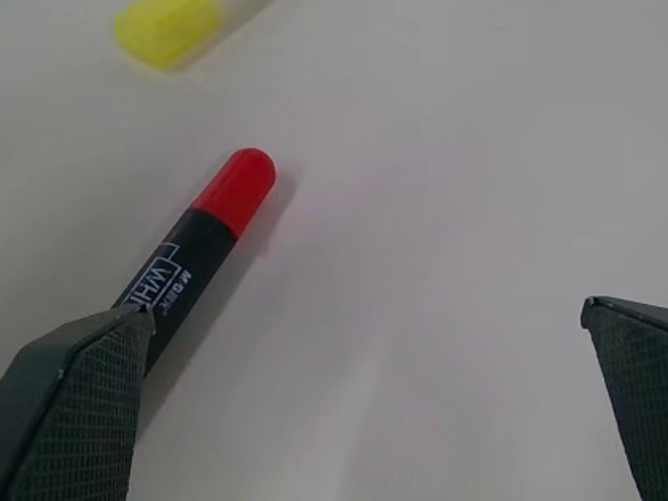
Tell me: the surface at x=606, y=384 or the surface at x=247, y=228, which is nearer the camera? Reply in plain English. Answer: Comparing how far the surface at x=606, y=384 and the surface at x=247, y=228 are from the camera, the nearer is the surface at x=606, y=384.
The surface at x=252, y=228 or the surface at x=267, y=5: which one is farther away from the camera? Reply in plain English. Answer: Given the surface at x=252, y=228 and the surface at x=267, y=5, the farther one from the lens is the surface at x=267, y=5.
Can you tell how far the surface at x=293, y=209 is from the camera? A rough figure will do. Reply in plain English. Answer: The distance from the camera to the surface at x=293, y=209 comes out to 0.21m.
